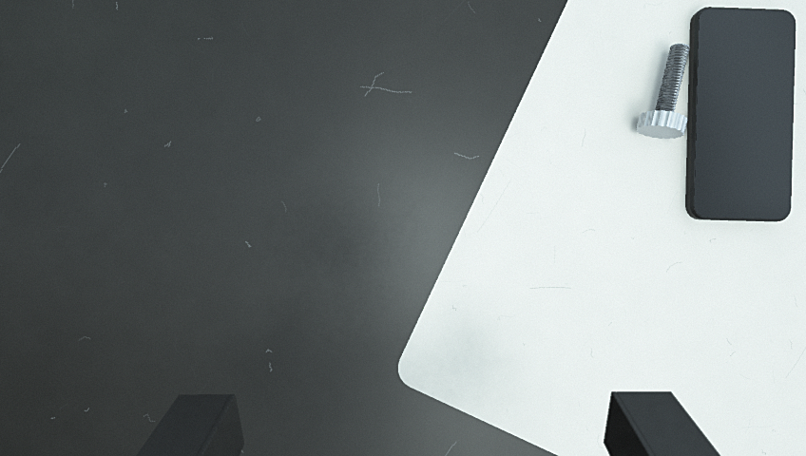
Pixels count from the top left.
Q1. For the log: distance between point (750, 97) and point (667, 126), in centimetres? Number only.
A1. 7.6

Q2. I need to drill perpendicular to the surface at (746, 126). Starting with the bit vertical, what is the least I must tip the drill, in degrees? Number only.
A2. 0

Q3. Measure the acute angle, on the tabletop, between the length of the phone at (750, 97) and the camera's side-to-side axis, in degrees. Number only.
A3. 89

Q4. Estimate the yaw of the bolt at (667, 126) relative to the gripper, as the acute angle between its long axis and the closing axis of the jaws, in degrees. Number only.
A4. 75

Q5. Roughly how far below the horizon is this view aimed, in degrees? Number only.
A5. 89

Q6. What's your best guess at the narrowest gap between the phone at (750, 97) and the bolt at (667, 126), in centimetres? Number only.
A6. 1.1

